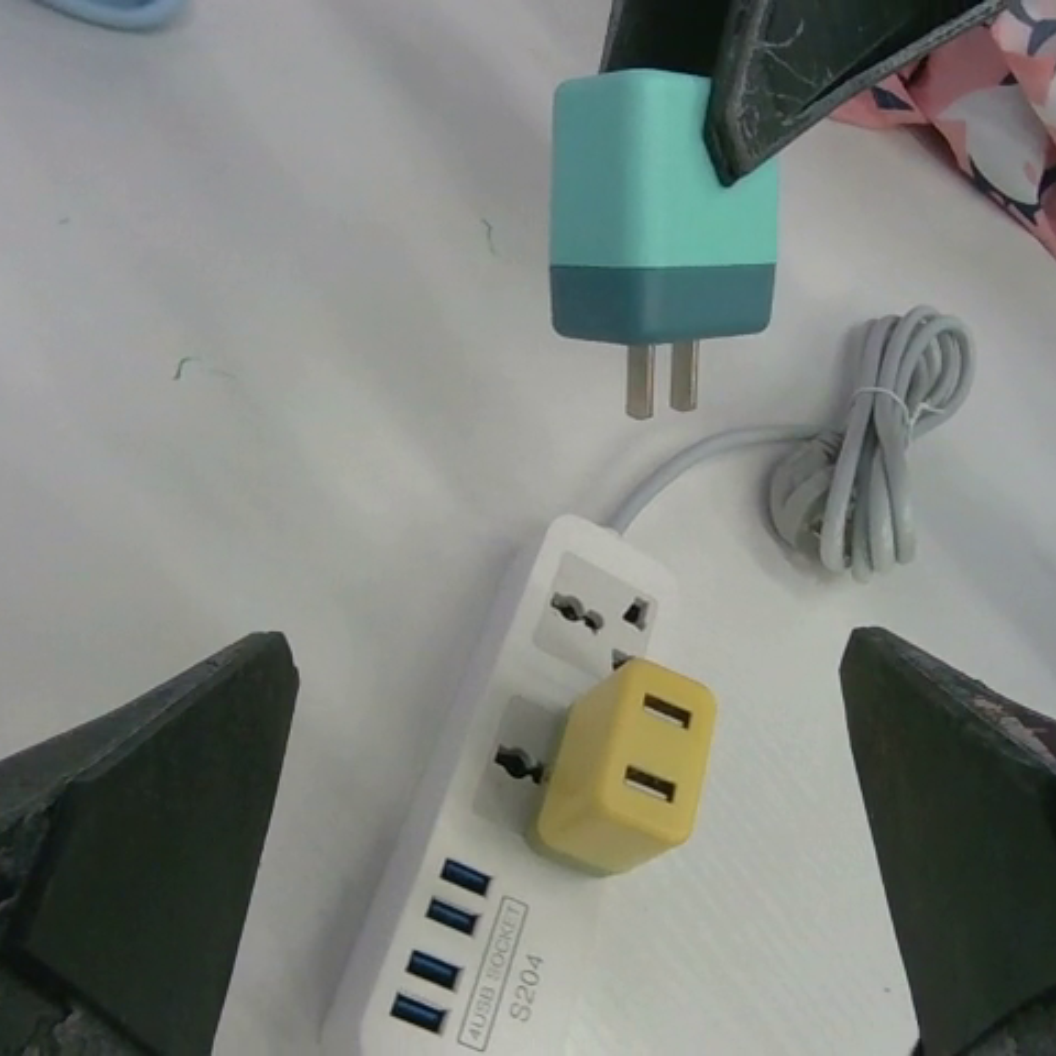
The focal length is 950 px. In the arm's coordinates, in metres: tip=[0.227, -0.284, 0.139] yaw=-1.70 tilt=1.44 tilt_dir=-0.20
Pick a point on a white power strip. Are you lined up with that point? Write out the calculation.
White power strip: pixel (471, 958)
Going straight down, the gripper lands at: (359, 832)
Offset right in the image ≈ 0.022 m
Offset up in the image ≈ -0.032 m
Image right, in the arm's axes = (cos(yaw), sin(yaw)) = (cos(-1.70), sin(-1.70)) = (-0.129, -0.992)
Image up, in the arm's axes = (-sin(yaw), cos(yaw)) = (0.992, -0.129)
Move = offset right * image right + offset up * image up = 0.022 * (-0.129, -0.992) + (-0.032) * (0.992, -0.129) = (-0.035, -0.018) m
New position = tip + move = (0.227, -0.284) + (-0.035, -0.018) = (0.192, -0.302) m
Distance to move = sqrt((-0.035)^2 + (-0.018)^2) = 0.039 m
Lined up (within 0.02 m)? 0.039 >= 0.02, so no
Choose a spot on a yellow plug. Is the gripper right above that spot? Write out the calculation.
Yellow plug: pixel (625, 771)
Going straight down, the gripper lands at: (359, 832)
Offset right in the image ≈ 0.041 m
Offset up in the image ≈ 0.001 m
Image right, in the arm's axes = (cos(yaw), sin(yaw)) = (cos(-1.70), sin(-1.70)) = (-0.129, -0.992)
Image up, in the arm's axes = (-sin(yaw), cos(yaw)) = (0.992, -0.129)
Move = offset right * image right + offset up * image up = 0.041 * (-0.129, -0.992) + 0.001 * (0.992, -0.129) = (-0.004, -0.041) m
New position = tip + move = (0.227, -0.284) + (-0.004, -0.041) = (0.223, -0.325) m
Distance to move = sqrt((-0.004)^2 + (-0.041)^2) = 0.041 m
Lined up (within 0.02 m)? 0.041 >= 0.02, so no
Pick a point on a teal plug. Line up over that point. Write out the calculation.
Teal plug: pixel (665, 240)
Going straight down, the gripper lands at: (359, 832)
Offset right in the image ≈ 0.006 m
Offset up in the image ≈ 0.066 m
Image right, in the arm's axes = (cos(yaw), sin(yaw)) = (cos(-1.70), sin(-1.70)) = (-0.129, -0.992)
Image up, in the arm's axes = (-sin(yaw), cos(yaw)) = (0.992, -0.129)
Move = offset right * image right + offset up * image up = 0.006 * (-0.129, -0.992) + 0.066 * (0.992, -0.129) = (0.065, -0.014) m
New position = tip + move = (0.227, -0.284) + (0.065, -0.014) = (0.292, -0.298) m
Distance to move = sqrt(0.065^2 + (-0.014)^2) = 0.066 m
Already lined up (within 0.02 m)? 0.066 >= 0.02, so no
